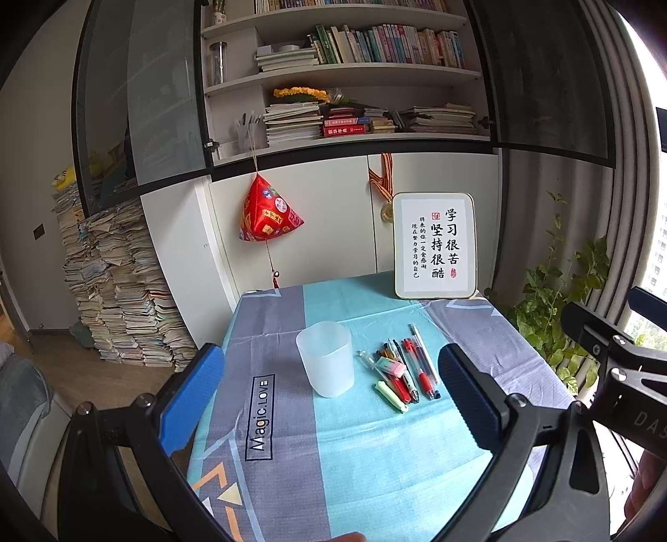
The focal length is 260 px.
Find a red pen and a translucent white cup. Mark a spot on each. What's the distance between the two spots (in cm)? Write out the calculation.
Red pen: at (422, 377), depth ~ 35.6 cm
Translucent white cup: at (325, 343), depth ~ 37.1 cm
Difference across the image ~ 16.0 cm
Depth difference = 37.1 - 35.6 = 1.5 cm
Total distance = sqrt(difference across the image**2 + depth difference**2) = sqrt(16.0**2 + 1.5**2) = 16.1 cm
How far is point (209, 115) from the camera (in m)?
0.666
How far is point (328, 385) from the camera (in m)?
0.342
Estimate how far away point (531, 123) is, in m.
0.547
